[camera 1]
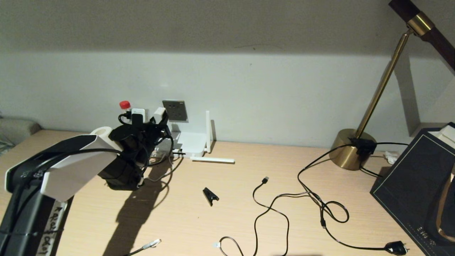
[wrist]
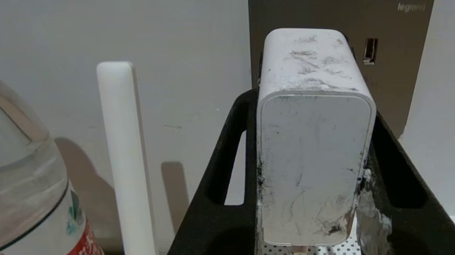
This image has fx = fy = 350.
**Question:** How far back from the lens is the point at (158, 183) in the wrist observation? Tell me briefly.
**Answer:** 238 millimeters.

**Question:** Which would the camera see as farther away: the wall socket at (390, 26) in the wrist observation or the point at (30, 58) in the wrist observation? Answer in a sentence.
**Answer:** The more distant is the point at (30, 58) in the wrist observation.

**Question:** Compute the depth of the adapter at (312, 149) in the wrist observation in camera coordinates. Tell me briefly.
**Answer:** Maybe 74 millimeters.

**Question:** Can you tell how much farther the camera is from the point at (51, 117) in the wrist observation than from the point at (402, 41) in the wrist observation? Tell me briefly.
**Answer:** 56 millimeters, approximately.

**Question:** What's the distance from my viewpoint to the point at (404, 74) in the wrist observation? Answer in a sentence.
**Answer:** The point at (404, 74) in the wrist observation sits about 174 millimeters away.

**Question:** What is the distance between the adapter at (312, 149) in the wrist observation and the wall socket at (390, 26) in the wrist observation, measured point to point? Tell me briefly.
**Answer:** Looks like 119 millimeters.

